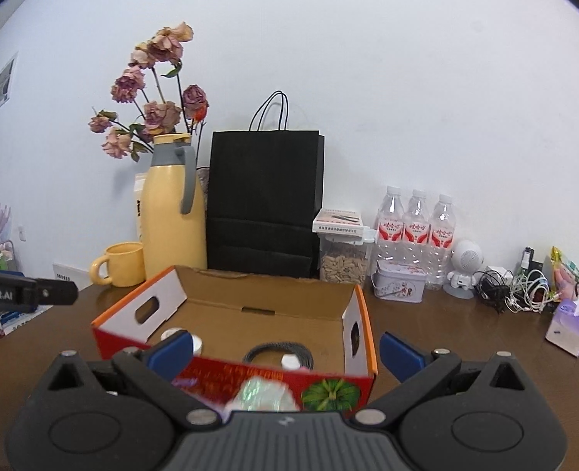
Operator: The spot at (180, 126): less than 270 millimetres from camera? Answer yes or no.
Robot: no
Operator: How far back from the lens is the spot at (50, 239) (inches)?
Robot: 40.0 inches
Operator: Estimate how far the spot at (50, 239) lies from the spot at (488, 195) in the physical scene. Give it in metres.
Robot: 1.689 metres
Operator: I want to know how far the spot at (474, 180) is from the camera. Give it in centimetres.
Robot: 59.2 centimetres
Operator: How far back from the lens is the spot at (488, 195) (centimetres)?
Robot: 58.9 centimetres
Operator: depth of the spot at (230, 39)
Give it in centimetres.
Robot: 65.4 centimetres
